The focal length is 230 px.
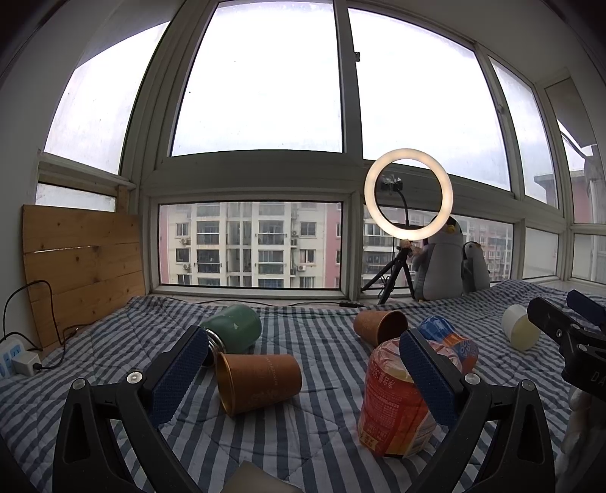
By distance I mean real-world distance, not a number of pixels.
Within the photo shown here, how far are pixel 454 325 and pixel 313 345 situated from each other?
12.74 inches

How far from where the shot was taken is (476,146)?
744 mm

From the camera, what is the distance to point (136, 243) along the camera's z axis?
1.986 ft

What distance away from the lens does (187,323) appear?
439mm

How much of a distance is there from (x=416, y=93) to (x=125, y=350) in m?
1.198

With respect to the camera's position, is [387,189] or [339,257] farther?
[339,257]

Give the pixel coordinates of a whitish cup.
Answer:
[520,332]

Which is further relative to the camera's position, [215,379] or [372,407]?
[215,379]

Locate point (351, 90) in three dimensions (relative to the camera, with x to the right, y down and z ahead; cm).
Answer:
(16.5, -58.5, 64.3)

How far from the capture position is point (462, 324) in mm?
433

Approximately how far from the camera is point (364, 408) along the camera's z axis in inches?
6.56

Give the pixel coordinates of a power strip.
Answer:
(9, 355)

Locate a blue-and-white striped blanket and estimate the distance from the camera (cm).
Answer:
[303, 447], 16.3 cm

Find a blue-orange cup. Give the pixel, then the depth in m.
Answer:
(450, 337), 0.265 m

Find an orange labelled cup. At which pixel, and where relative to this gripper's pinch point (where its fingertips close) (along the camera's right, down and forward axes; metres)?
(390,413), offset (0.066, 0.082, 0.010)

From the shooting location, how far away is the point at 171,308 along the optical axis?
49.8cm

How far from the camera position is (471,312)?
19.53 inches

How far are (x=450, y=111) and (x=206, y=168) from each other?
39.74 inches

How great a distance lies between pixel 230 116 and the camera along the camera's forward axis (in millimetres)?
644

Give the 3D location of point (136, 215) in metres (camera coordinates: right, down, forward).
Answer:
(-0.541, -0.138, 0.600)

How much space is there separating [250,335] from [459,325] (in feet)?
1.461

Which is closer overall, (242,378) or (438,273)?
(242,378)

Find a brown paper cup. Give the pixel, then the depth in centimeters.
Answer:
[261,383], 20.7 centimeters
